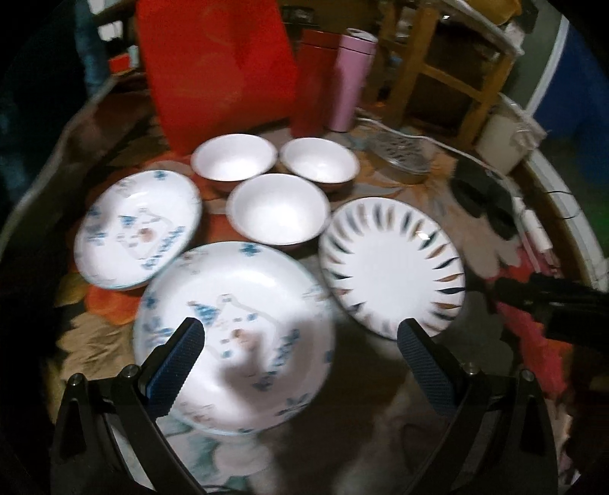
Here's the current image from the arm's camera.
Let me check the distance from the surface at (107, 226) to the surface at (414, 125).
79.0 centimetres

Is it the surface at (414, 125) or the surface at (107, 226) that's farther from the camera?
the surface at (414, 125)

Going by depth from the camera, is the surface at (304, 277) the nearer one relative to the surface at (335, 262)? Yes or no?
yes

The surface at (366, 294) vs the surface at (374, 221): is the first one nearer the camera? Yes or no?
yes

